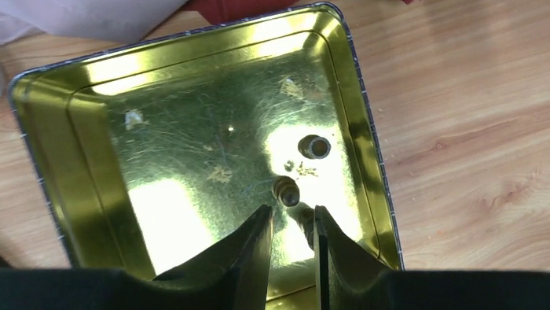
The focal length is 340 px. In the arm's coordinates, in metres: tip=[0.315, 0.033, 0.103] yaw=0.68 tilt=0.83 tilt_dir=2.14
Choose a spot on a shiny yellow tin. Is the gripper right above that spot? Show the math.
Shiny yellow tin: at (166, 120)
Spot straight below the gripper: (284, 195)
Gap right in the image ≈ -0.074 m
Gap up in the image ≈ 0.047 m
Image right, in the arm's axes = (cos(yaw), sin(yaw)) = (cos(0.68), sin(0.68)) = (0.778, 0.629)
Image up, in the arm's axes = (-sin(yaw), cos(yaw)) = (-0.629, 0.778)
Move = gap right · image right + gap up · image up = -0.074 · (0.778, 0.629) + 0.047 · (-0.629, 0.778) = (-0.087, -0.010) m
New position = tip + move = (0.315, 0.033) + (-0.087, -0.010) = (0.228, 0.023) m
Distance to move = √((-0.087)² + (-0.010)²) = 0.088 m
Lined up (within 0.02 m)? 0.088 ≥ 0.02, so no
